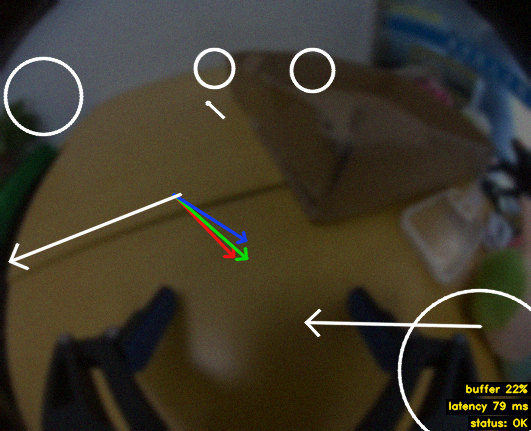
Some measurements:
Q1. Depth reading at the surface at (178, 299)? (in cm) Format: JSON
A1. {"value_cm": 11.2}

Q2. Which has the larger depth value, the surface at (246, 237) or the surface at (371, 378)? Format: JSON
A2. {"value": "surface at (246, 237)"}

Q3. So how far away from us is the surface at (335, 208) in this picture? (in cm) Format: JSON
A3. {"value_cm": 12.3}

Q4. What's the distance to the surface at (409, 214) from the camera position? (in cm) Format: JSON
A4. {"value_cm": 14.5}

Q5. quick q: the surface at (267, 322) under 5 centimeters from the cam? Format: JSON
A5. {"value": false}

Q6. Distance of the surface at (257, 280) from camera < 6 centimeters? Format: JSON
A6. {"value": false}

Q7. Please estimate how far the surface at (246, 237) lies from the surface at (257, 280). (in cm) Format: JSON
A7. {"value_cm": 3.2}

